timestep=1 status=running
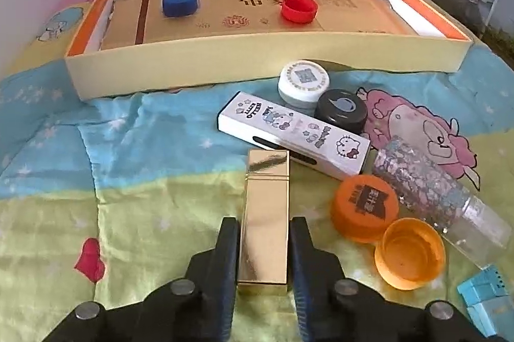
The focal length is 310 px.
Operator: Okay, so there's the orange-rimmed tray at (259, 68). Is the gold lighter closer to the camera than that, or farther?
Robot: closer
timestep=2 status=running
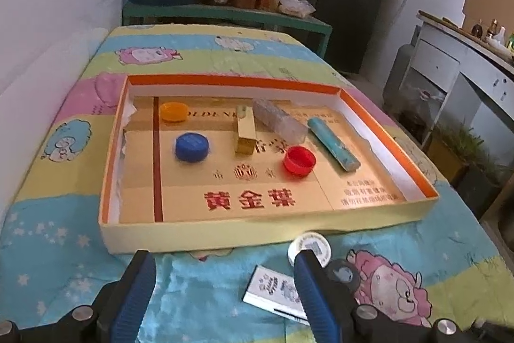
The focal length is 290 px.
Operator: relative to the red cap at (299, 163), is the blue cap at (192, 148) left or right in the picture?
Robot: left
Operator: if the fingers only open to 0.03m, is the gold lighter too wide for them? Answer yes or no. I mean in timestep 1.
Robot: no
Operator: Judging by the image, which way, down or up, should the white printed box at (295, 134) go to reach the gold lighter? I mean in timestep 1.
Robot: down
